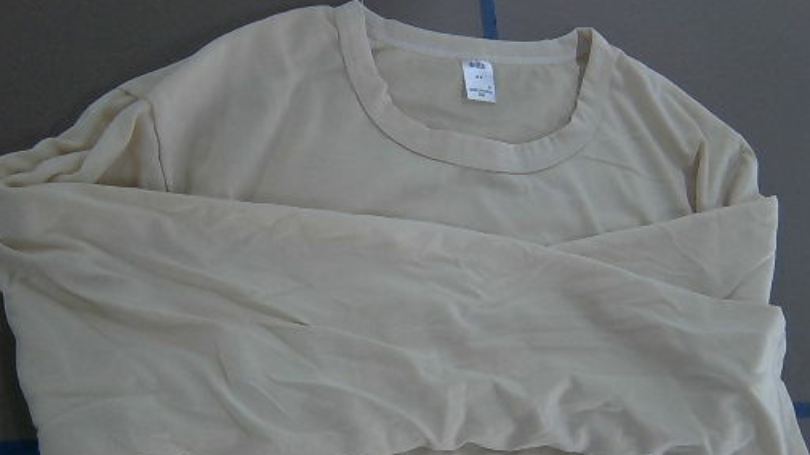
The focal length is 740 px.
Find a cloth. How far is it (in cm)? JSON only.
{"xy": [356, 318], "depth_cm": 35.7}
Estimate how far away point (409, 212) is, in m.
0.388
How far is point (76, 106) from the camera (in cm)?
33.2
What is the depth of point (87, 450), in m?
0.290
